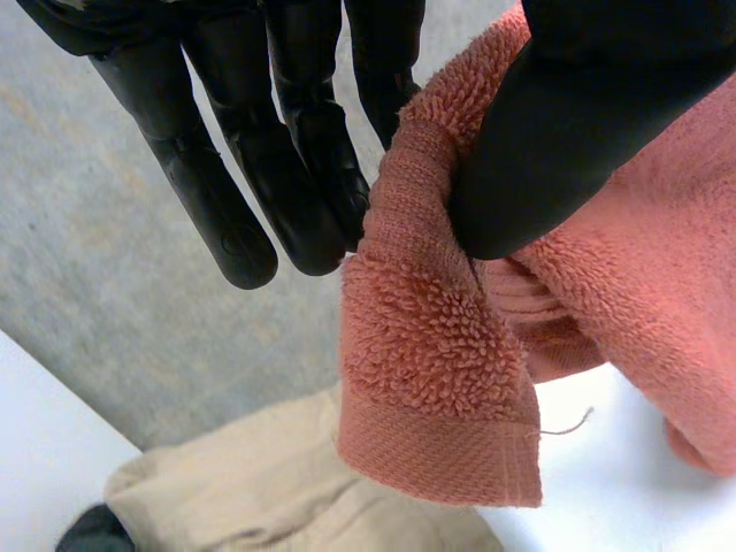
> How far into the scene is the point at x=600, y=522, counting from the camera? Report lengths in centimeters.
about 32.2 centimeters
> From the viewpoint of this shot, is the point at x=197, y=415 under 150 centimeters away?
yes
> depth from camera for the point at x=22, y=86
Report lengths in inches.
about 22.5 inches
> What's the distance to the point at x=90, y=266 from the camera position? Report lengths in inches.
about 24.8 inches
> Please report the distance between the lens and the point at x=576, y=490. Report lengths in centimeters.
about 35.1 centimeters
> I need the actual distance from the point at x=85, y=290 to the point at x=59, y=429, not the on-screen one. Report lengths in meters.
about 0.187 meters
